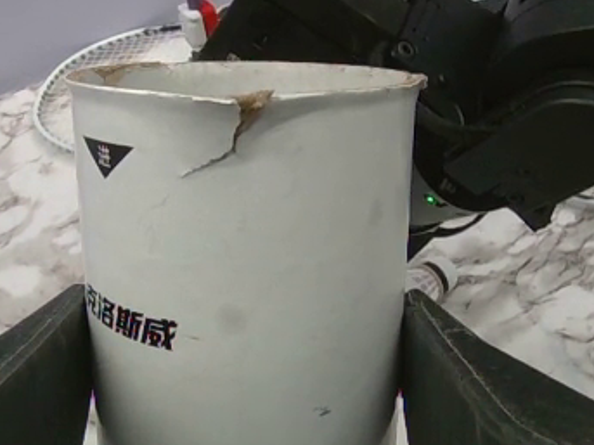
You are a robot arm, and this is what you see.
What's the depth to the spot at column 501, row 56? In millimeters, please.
Measured from the camera, the spot at column 501, row 56 is 192 mm away.
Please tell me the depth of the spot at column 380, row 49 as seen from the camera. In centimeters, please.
The spot at column 380, row 49 has a depth from the camera of 21.6 cm.
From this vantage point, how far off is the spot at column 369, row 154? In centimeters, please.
The spot at column 369, row 154 sits 10.9 cm from the camera.
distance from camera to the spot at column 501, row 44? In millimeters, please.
The spot at column 501, row 44 lies at roughly 197 mm from the camera.
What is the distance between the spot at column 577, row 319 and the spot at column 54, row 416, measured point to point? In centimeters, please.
The distance separating the spot at column 577, row 319 and the spot at column 54, row 416 is roughly 40.0 cm.
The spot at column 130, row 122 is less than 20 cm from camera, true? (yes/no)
yes
